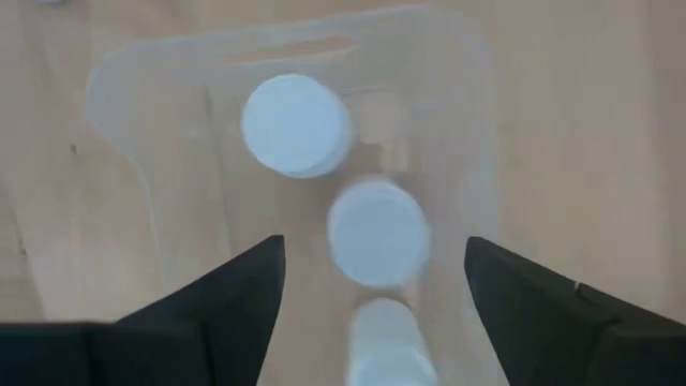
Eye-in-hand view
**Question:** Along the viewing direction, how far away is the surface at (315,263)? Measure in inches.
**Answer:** approximately 8 inches

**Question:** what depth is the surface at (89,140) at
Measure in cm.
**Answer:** approximately 20 centimetres

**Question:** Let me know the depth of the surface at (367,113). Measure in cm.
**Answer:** approximately 19 centimetres

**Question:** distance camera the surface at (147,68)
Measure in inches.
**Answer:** approximately 8 inches

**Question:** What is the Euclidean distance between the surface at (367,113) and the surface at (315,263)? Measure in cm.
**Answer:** approximately 9 centimetres

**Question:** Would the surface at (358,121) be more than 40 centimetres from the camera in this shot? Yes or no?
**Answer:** no

